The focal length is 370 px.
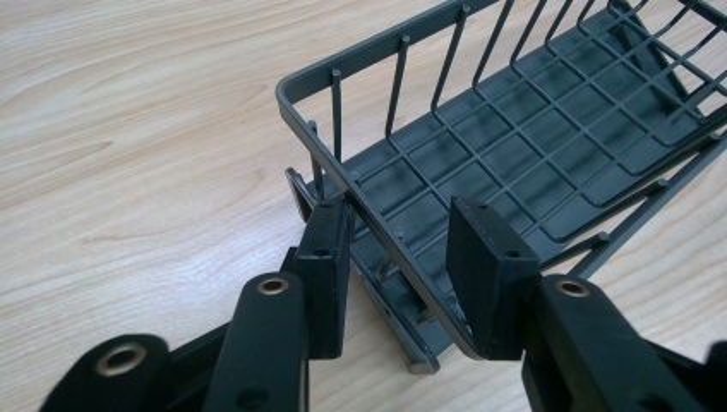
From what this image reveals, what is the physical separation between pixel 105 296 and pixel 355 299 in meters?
0.123

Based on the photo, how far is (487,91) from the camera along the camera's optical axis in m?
0.218

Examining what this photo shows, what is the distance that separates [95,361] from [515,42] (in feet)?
0.973

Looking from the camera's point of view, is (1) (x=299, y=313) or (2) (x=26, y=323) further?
(2) (x=26, y=323)

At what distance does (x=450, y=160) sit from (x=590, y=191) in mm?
79

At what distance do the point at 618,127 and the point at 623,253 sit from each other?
0.072 m

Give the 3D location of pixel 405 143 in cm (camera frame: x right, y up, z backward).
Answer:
(2.2, 3.4, -20.1)

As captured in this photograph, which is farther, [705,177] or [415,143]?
[705,177]

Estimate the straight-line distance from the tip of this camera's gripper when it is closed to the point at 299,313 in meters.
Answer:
0.053

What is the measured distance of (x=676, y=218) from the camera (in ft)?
0.690

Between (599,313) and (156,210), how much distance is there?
0.207 meters

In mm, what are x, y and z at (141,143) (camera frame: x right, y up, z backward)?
(-133, 38, -221)

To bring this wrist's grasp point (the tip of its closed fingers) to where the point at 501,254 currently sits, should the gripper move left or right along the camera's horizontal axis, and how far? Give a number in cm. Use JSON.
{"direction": "right", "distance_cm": 1.9}

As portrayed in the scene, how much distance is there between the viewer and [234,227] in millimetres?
199

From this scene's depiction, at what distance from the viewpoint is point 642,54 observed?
235 mm

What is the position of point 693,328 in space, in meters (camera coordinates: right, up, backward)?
(0.164, -0.061, -0.183)

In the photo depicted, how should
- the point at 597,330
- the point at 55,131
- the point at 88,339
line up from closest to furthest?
1. the point at 597,330
2. the point at 88,339
3. the point at 55,131

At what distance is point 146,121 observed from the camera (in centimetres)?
22.8

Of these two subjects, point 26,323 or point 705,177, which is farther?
point 705,177

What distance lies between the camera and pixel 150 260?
19.0cm

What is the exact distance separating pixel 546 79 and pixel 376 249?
0.151 metres

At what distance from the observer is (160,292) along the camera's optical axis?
183 millimetres

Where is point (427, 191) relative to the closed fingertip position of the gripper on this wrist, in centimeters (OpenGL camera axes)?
(2.2, 1.5, -6.9)

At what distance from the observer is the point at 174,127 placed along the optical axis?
22.6cm

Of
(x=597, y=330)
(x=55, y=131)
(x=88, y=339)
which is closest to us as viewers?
(x=597, y=330)

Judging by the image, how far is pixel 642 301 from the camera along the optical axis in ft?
0.621

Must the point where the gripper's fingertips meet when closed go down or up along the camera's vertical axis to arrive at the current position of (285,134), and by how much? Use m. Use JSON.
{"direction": "up", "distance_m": 0.051}
